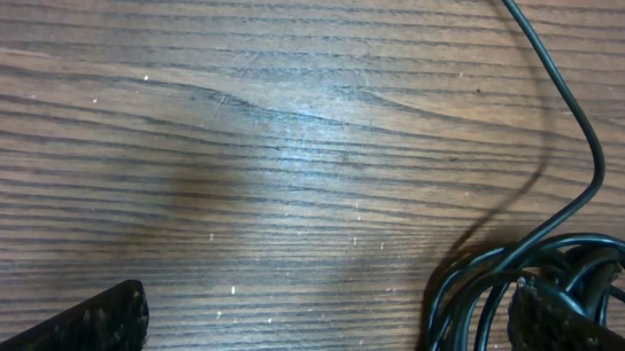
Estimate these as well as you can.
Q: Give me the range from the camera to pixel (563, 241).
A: Close to 16.0 cm.
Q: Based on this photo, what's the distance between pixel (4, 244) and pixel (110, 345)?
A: Looks like 8.1 cm.
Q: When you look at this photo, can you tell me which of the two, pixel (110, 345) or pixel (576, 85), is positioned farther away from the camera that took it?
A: It would be pixel (576, 85).
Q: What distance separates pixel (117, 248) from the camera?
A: 14.1 cm.
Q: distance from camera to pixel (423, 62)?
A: About 16.7 cm.
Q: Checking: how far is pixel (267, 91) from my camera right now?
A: Pixel (267, 91) sits about 15.2 cm away.
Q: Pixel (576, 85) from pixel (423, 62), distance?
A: Just about 9.0 cm.
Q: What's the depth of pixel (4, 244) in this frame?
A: Pixel (4, 244) sits about 13.3 cm away.
